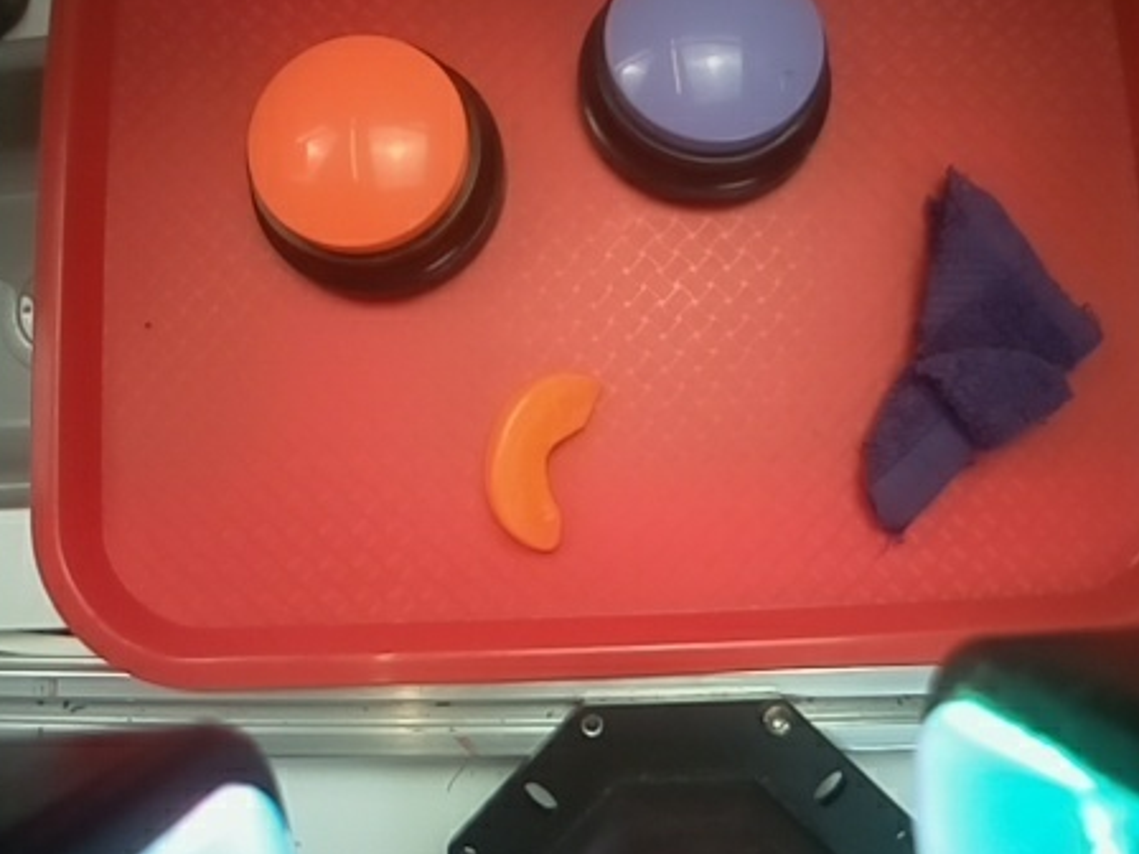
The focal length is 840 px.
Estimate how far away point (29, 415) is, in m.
0.29
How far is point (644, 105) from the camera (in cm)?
25.9
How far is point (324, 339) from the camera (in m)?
0.29
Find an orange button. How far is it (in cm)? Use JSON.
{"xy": [362, 151], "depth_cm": 25.0}
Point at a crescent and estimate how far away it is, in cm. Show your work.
Location: (540, 456)
Edges: (513, 537), (558, 375)
Span in the image = √((558 - 513)² + (537 - 375)²) = 168 px
Physical span ≈ 5.6 cm
Distance from the camera = focal length · physical span / span in the image = 840 · 5.6 / 168 = 28.0 cm
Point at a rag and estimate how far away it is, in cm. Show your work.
Location: (977, 349)
Edges: (913, 349), (1072, 393)
Span in the image = √((1072 - 913)² + (393 - 349)²) = 165 px
Physical span ≈ 5.6 cm
Distance from the camera = focal length · physical span / span in the image = 840 · 5.6 / 165 = 28.5 cm
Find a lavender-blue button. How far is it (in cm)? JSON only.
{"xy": [708, 59], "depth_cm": 25.8}
